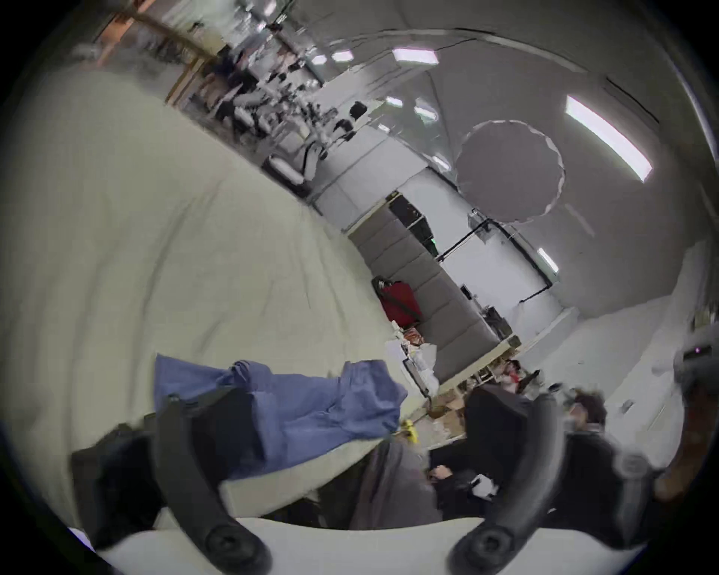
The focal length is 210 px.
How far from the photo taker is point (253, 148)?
273.2 cm

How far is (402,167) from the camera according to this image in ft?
9.10

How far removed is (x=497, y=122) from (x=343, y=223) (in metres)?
2.42

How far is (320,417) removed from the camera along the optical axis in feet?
0.89

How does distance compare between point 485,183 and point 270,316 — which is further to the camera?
point 485,183

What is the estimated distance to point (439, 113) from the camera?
18.459 feet

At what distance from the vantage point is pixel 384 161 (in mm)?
2924

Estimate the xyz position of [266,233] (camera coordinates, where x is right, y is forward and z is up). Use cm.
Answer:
(-25.8, 54.0, 15.0)

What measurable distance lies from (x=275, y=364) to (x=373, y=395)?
0.17m

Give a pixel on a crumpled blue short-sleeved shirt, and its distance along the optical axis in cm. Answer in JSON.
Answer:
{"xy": [311, 407], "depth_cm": 27.3}

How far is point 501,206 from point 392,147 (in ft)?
8.03

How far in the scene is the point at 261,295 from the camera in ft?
1.23

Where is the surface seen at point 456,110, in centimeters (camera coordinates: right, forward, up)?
(312.2, 480.5, 571.1)

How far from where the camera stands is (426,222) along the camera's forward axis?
173.87 inches

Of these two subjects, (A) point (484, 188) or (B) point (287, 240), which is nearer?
(B) point (287, 240)

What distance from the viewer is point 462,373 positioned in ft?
2.94

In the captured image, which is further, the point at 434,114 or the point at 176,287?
the point at 434,114

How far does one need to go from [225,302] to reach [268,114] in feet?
17.17
